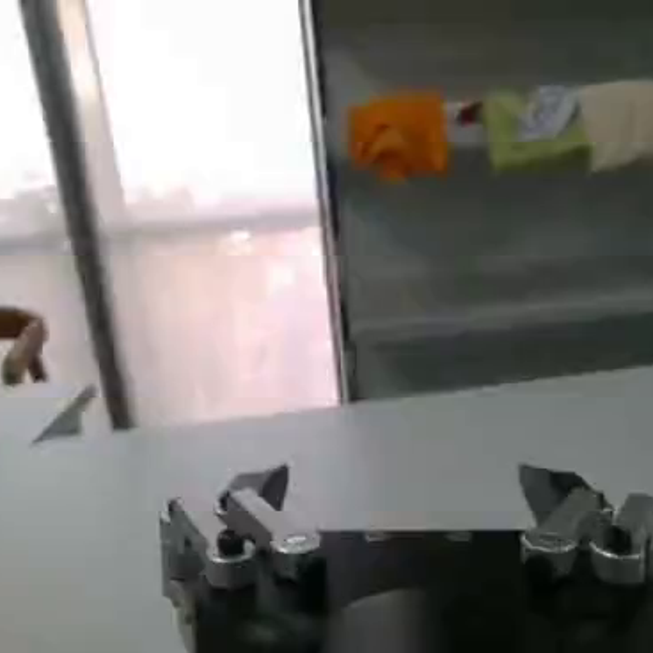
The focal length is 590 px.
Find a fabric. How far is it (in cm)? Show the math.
Position in the image: (627, 109)
Edges: (625, 81), (638, 160)
Span in the image = sqrt((638 - 625)^2 + (160 - 81)^2) = 80 px
Real span ≈ 15.0 cm
Depth = focal length * real span / span in the image = 590 * 15.0 / 80 = 110.6 cm
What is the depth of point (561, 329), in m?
1.57
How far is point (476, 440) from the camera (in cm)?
53.0
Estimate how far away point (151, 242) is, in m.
1.68
